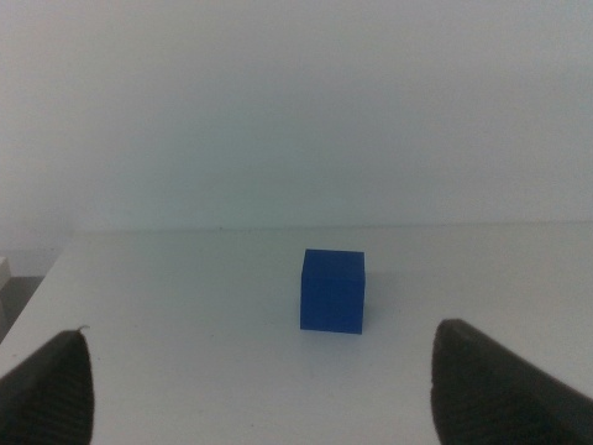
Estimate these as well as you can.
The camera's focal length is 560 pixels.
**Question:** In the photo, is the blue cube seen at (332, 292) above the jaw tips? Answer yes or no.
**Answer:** Yes.

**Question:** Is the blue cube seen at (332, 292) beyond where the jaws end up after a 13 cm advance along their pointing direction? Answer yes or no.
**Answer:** Yes.

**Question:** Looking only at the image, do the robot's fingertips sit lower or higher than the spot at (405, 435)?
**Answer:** Higher.

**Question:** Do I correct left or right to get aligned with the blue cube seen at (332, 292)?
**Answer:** Right.

